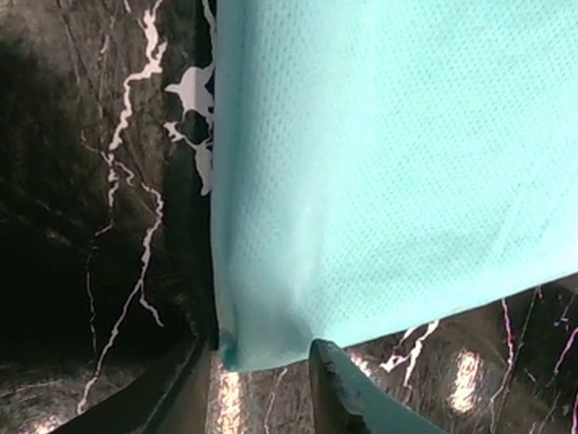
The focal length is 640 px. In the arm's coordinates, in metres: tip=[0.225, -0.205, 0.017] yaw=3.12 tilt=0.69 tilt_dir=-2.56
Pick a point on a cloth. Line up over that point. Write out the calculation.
Cloth: pixel (484, 80)
Going straight down, the gripper lands at: (250, 353)
Gap right in the picture ≈ 0.065 m
Gap up in the picture ≈ 0.057 m
Picture right, in the arm's axes = (cos(yaw), sin(yaw)) = (cos(3.12), sin(3.12)) = (-1.000, 0.022)
Picture up, in the arm's axes = (-sin(yaw), cos(yaw)) = (-0.022, -1.000)
Move = gap right * picture right + gap up * picture up = 0.065 * (-1.000, 0.022) + 0.057 * (-0.022, -1.000) = (-0.066, -0.056) m
New position = tip + move = (0.225, -0.205) + (-0.066, -0.056) = (0.159, -0.261) m
Length of the move = sqrt((-0.066)^2 + (-0.056)^2) = 0.087 m
Lined up before moving (within 0.02 m)? 0.087 >= 0.02, so no
